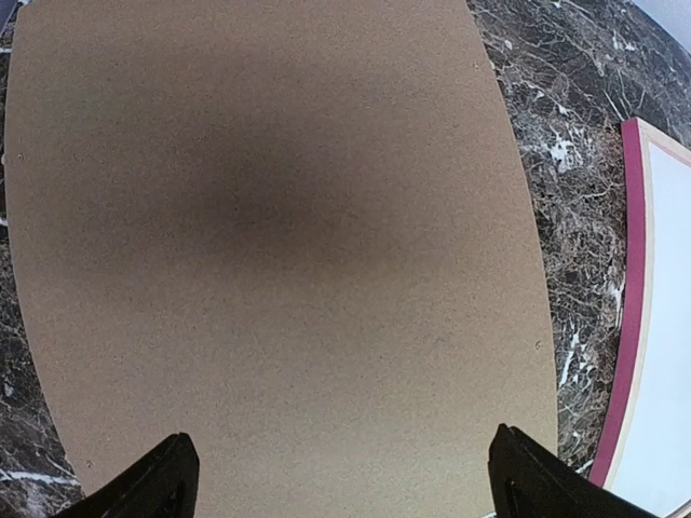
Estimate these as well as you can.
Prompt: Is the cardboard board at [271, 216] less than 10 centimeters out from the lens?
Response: nope

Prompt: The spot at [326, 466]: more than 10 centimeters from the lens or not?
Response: yep

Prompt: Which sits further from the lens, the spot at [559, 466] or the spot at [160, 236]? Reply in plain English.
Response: Of the spot at [160, 236] and the spot at [559, 466], the one farther from the camera is the spot at [160, 236].

